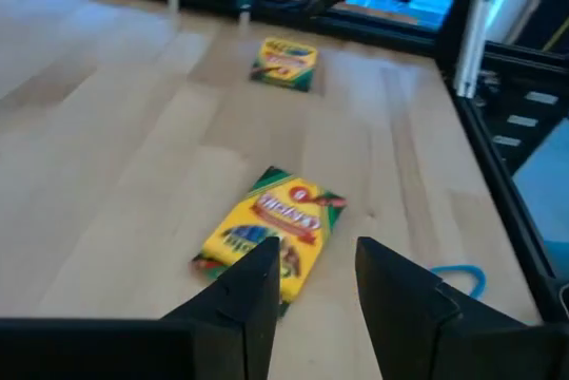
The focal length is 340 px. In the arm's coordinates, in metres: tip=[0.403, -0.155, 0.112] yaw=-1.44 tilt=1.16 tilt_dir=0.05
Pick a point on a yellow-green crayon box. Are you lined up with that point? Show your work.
Yellow-green crayon box: pixel (274, 224)
Where the gripper would land if lowered straight down: (266, 376)
Error right in the image ≈ 0.000 m
Error up in the image ≈ 0.098 m
Image right, in the arm's axes = (cos(yaw), sin(yaw)) = (cos(-1.44), sin(-1.44)) = (0.130, -0.991)
Image up, in the arm's axes = (-sin(yaw), cos(yaw)) = (0.991, 0.130)
Move = error right · image right + error up · image up = 0.000 · (0.130, -0.991) + 0.098 · (0.991, 0.130) = (0.097, 0.013) m
Goal = tip + move = (0.403, -0.155) + (0.097, 0.013) = (0.500, -0.142) m
Length of the move = √(0.097² + 0.013²) = 0.098 m
Lined up (within 0.02 m)? 0.098 ≥ 0.02, so no
